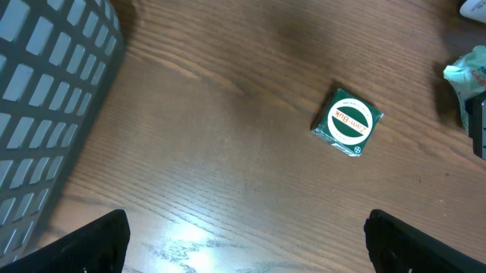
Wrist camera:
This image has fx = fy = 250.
Of the two candidates, the grey basket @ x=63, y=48 and the teal packet @ x=465, y=74, the one nearest the TCP is the grey basket.
